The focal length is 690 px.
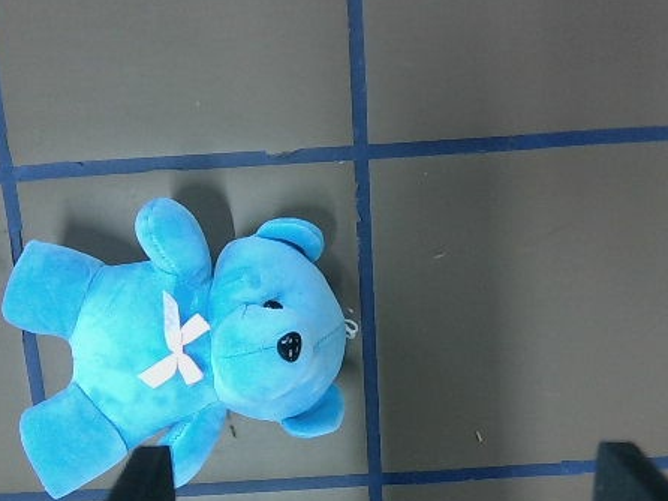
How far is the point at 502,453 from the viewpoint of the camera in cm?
48.6

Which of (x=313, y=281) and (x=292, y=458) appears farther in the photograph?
(x=292, y=458)

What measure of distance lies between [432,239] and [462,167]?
0.052 metres

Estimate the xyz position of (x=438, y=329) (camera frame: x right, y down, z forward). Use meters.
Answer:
(0.072, 0.055, 0.478)

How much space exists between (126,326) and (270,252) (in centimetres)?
9.8

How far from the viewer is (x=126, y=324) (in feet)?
1.378

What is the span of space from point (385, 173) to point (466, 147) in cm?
5.6

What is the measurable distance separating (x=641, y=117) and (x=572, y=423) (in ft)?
0.701

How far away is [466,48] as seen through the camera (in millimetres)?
463

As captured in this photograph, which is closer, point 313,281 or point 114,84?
point 313,281

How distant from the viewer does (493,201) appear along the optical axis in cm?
47.2

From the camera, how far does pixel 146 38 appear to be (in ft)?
1.511

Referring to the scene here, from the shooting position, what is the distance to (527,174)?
471 mm

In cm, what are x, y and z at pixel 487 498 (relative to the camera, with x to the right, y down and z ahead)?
(11.0, 17.8, 48.8)

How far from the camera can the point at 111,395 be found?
0.419 m

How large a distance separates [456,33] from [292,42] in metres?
0.107

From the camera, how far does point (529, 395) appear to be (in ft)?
1.582

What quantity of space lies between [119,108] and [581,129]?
308 millimetres

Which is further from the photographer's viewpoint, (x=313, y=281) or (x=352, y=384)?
(x=352, y=384)

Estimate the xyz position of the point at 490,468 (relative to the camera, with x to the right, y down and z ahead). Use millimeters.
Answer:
(111, 155, 486)

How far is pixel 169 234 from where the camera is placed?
0.410 metres
